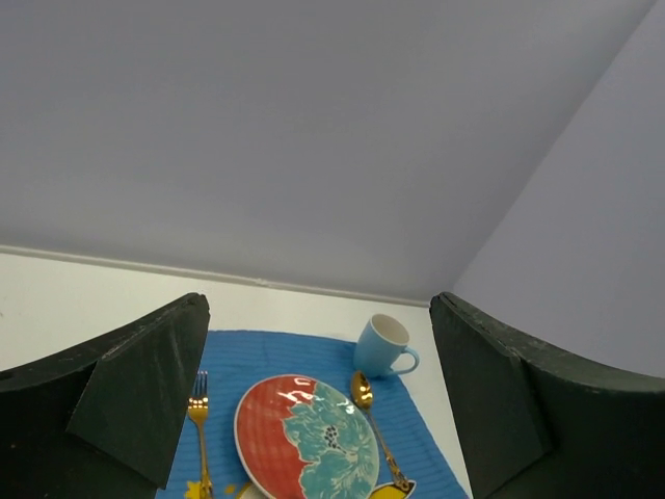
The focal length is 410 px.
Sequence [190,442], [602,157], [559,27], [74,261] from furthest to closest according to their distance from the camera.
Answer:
[602,157] > [559,27] > [74,261] > [190,442]

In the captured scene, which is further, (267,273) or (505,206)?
(505,206)

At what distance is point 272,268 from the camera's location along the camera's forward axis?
87.1 centimetres

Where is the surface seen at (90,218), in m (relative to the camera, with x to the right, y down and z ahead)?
(-0.408, -0.061, 0.673)

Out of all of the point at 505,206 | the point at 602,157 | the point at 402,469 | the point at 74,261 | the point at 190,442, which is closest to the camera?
the point at 190,442

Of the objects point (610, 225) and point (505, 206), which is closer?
point (610, 225)

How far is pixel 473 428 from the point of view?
0.361 feet

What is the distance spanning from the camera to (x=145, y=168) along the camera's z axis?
656mm

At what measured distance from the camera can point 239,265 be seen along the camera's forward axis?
83.6cm

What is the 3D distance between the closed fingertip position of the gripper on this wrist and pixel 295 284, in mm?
775

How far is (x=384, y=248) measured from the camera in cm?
95.1

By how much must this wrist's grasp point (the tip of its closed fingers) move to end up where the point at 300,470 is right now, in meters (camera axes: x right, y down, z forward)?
(-0.039, 0.266, 0.381)

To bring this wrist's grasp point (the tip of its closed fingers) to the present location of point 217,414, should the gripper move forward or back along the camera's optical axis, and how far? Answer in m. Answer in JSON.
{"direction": "forward", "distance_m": 0.399}

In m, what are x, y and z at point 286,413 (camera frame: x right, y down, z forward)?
(-0.072, 0.232, 0.596)

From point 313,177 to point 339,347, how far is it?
0.327m

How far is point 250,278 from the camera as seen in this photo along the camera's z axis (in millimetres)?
862

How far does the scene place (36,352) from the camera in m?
0.514

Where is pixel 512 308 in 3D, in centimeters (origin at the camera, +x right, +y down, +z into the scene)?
(42.6, 12.7, 97.2)

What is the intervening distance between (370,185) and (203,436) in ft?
1.784

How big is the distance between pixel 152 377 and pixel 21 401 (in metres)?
0.044

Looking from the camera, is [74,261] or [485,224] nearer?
[74,261]

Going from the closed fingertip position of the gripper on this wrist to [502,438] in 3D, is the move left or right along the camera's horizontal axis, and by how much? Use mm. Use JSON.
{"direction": "right", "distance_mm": 43}

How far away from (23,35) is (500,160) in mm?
865

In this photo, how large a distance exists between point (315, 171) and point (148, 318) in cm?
67.4

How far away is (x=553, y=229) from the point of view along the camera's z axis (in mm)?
915

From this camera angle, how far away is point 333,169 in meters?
0.777

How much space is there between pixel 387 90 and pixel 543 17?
322 millimetres
